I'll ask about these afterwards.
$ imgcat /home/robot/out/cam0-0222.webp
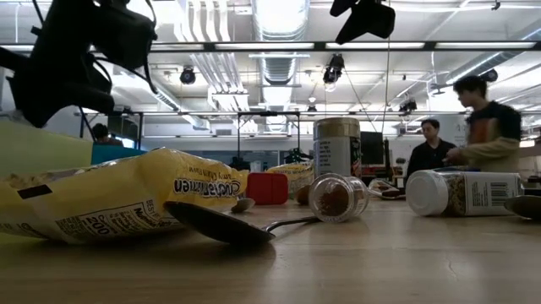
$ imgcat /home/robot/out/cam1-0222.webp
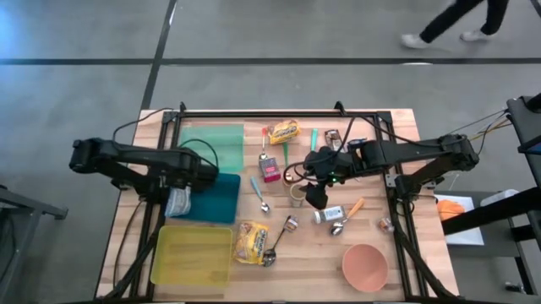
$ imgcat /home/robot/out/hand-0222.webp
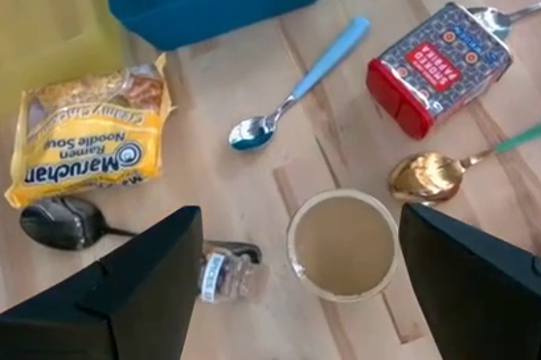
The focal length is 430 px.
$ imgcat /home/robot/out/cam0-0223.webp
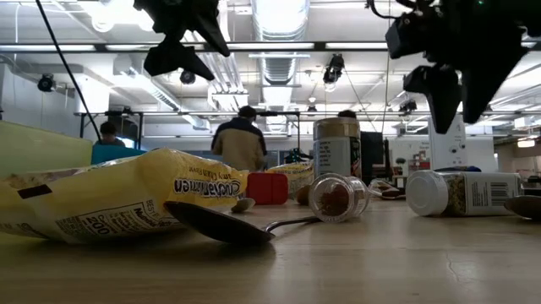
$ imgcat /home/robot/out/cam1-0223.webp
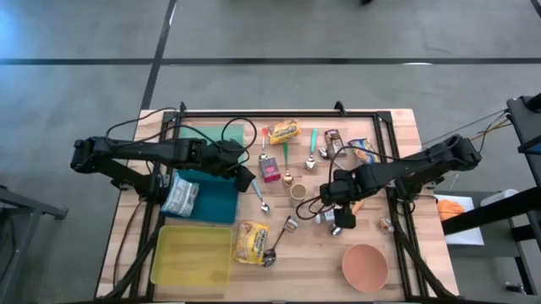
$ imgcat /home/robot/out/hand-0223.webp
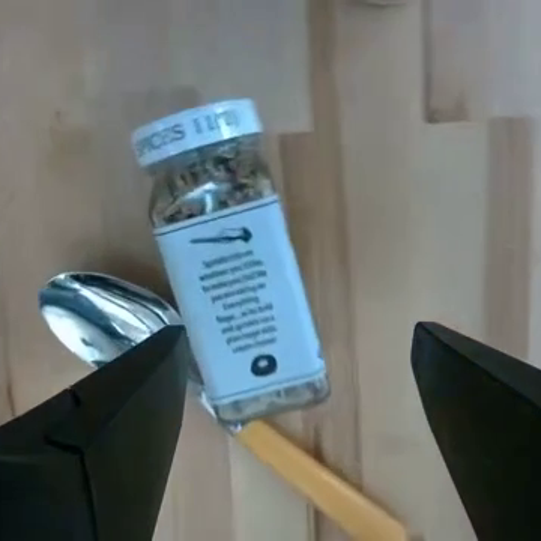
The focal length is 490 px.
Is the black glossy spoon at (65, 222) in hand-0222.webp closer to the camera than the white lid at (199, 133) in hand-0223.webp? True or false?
false
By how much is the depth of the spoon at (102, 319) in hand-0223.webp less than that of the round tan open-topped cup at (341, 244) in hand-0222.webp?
0.039 m
